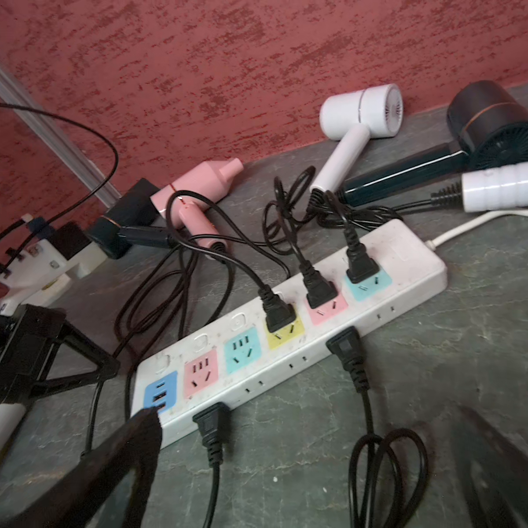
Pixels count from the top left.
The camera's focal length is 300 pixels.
> How far is the power strip at column 229, row 361 in front of your fingers, counting only the direction they point? Tell me briefly.
Looks like 132mm.
> How far forward is the black plug at column 343, row 345, measured from the fingertips along where the gripper points? Tell me briefly.
121mm.
> Determine the left-right offset of the black plug at column 343, row 345 from the fingertips. Tell me briefly.
Probably 30mm to the right.
> Should the hand be moved left or right to match up with the power strip at column 229, row 361? Tell me briefly.
Left, as far as I can tell.
